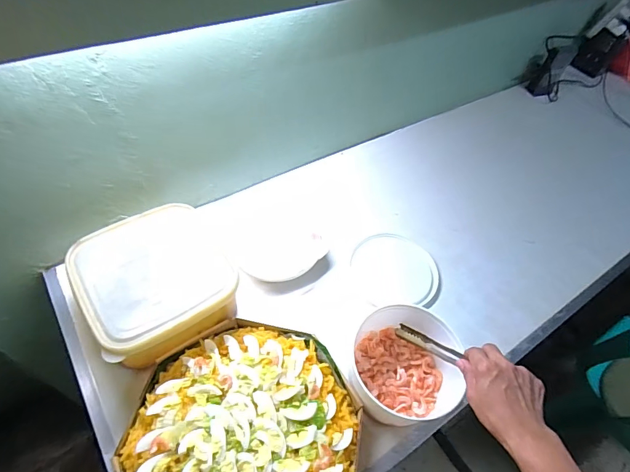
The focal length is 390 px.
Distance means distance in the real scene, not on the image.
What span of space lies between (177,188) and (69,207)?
17.3cm

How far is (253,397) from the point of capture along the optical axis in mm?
537

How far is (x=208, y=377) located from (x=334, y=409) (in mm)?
181

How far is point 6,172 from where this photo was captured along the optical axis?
1.713 feet

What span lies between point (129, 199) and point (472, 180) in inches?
31.81

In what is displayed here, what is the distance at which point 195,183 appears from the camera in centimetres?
74.1

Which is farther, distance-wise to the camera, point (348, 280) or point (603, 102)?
point (603, 102)

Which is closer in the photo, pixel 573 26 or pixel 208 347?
pixel 208 347

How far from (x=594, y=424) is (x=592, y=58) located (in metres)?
1.188

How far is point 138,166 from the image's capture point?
640mm

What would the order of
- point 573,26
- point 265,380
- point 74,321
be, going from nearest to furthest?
point 265,380, point 74,321, point 573,26

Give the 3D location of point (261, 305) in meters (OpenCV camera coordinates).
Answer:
(-0.096, 0.125, 0.705)

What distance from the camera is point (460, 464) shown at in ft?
3.877

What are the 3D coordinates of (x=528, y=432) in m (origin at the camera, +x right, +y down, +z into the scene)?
(0.223, 0.205, 0.408)

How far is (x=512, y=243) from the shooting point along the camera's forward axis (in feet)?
2.828

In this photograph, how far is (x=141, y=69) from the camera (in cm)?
53.7

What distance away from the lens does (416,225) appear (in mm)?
844

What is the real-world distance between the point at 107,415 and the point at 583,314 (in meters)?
1.713

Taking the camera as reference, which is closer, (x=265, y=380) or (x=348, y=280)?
(x=265, y=380)

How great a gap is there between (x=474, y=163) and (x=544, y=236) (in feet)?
0.913

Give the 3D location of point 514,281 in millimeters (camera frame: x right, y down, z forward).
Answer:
(399, 92, 782)

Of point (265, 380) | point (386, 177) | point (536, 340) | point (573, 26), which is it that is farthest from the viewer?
point (573, 26)

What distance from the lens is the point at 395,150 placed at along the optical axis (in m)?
0.983
